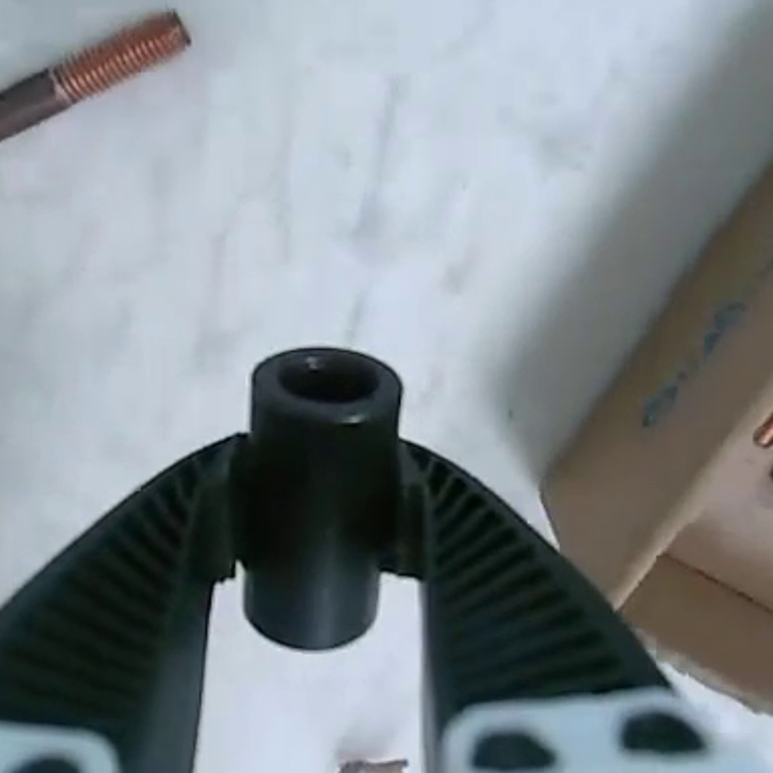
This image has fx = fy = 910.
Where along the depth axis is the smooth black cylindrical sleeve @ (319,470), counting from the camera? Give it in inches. 4.6in.
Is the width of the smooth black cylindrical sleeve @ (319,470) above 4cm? nope
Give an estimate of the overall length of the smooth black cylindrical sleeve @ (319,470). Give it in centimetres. It measures roughly 4.2cm.
